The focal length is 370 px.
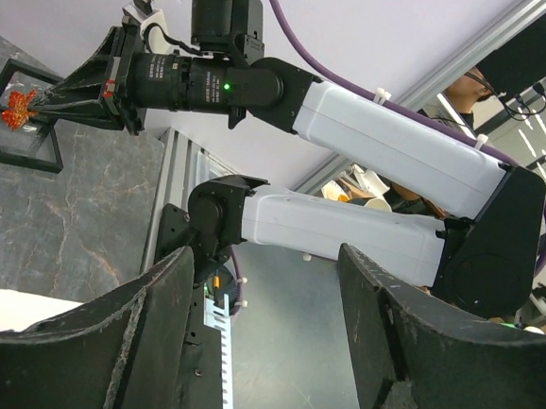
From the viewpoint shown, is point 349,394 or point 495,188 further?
point 349,394

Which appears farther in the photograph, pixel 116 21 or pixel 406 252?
pixel 116 21

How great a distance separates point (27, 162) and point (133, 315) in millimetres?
390

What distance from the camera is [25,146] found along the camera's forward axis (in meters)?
0.40

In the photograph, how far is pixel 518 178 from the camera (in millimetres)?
277

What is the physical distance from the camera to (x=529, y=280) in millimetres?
284

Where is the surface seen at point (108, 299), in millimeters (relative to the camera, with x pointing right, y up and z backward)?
(-41, -24, -92)

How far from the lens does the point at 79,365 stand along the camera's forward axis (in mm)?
60

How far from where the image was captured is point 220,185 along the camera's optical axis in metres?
0.39

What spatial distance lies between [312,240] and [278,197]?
54mm

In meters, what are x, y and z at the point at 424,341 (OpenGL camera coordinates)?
(0.029, -0.026, -0.069)

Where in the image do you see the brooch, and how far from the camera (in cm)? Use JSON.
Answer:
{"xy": [17, 109], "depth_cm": 36.9}

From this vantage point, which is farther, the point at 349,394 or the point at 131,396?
the point at 349,394

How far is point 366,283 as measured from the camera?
0.357 ft

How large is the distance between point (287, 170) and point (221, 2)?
0.45 meters

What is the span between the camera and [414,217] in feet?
1.16

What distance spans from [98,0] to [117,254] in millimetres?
379

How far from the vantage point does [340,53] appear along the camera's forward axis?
2.061 ft
